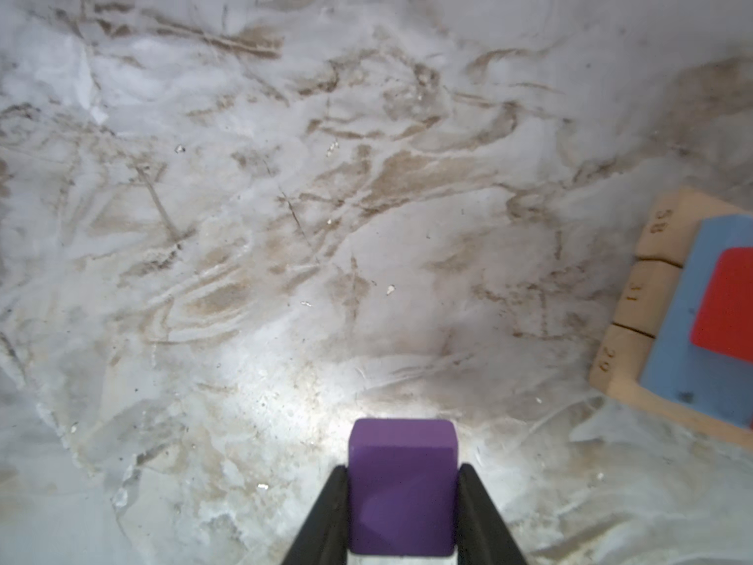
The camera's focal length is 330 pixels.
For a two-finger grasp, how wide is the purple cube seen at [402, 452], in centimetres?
approximately 2.8 cm
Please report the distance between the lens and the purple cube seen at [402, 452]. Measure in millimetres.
approximately 87 mm
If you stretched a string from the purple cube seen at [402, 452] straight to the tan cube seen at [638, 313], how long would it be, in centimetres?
approximately 10.0 cm
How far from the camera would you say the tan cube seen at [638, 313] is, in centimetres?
approximately 12.3 cm
